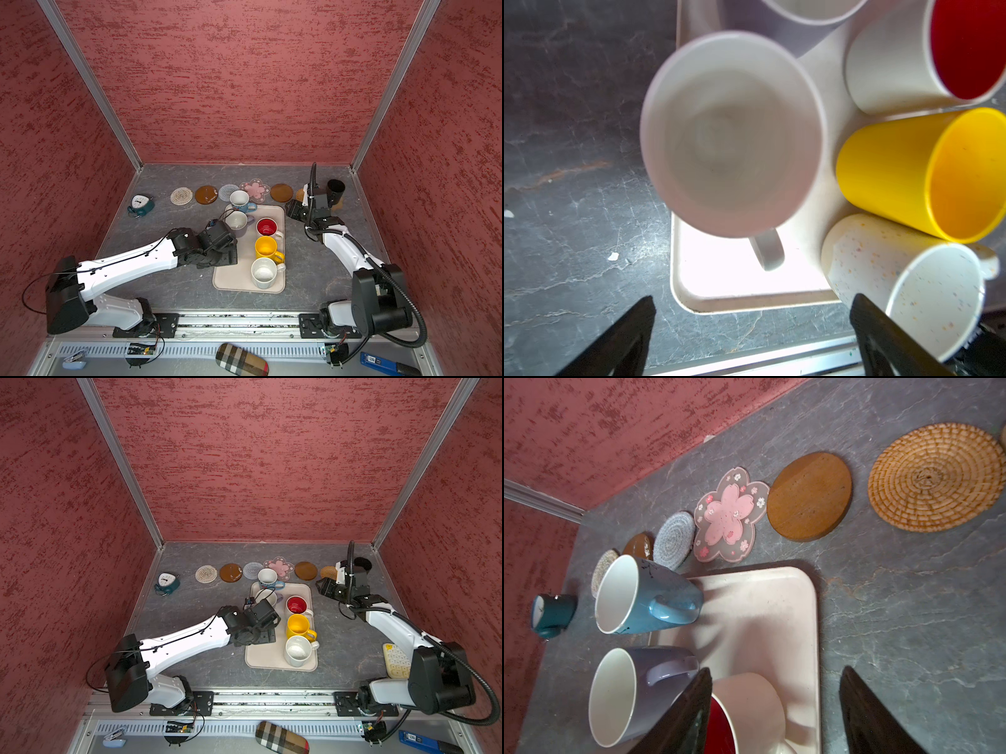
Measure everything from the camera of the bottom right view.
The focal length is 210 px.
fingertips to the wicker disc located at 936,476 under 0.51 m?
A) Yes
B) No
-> A) Yes
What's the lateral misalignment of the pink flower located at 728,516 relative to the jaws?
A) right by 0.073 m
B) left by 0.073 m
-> B) left by 0.073 m
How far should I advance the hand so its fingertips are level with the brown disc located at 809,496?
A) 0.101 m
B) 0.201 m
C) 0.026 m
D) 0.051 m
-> B) 0.201 m
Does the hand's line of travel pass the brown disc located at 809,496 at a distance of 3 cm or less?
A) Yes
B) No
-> B) No
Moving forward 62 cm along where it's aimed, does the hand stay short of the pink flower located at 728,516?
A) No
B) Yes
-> A) No
